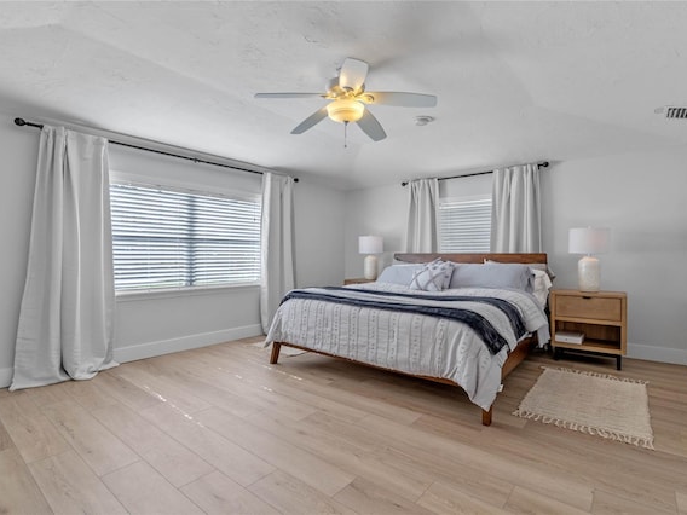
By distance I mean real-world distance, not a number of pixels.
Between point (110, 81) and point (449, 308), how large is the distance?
119 inches

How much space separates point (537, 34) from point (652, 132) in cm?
206

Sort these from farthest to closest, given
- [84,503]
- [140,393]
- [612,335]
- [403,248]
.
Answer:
[403,248] → [612,335] → [140,393] → [84,503]

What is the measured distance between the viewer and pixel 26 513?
1586 millimetres

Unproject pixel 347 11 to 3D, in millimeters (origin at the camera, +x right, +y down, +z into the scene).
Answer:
(27, -1382, 2059)

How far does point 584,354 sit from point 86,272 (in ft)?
16.3

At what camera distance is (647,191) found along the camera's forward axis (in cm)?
369

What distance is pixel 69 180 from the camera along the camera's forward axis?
11.0ft

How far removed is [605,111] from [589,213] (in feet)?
4.29

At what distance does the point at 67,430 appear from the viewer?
2.30 m

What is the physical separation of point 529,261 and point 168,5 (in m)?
4.05

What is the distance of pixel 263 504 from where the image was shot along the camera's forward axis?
1606 millimetres

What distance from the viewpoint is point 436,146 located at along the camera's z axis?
423 centimetres

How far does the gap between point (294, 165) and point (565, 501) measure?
4347mm

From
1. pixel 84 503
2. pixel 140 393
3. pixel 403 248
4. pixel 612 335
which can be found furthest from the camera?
pixel 403 248

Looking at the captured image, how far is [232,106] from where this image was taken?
11.0 ft

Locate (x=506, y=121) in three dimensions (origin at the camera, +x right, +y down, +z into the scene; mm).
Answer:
(1577, -1315, 3495)

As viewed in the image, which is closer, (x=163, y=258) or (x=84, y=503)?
(x=84, y=503)

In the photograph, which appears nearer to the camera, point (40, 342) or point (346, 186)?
point (40, 342)

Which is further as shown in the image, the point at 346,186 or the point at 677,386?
the point at 346,186

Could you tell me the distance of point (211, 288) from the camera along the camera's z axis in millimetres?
4517

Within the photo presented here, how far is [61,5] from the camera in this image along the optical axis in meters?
2.08

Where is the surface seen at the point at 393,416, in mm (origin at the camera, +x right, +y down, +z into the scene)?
(341, 1067, 2449)
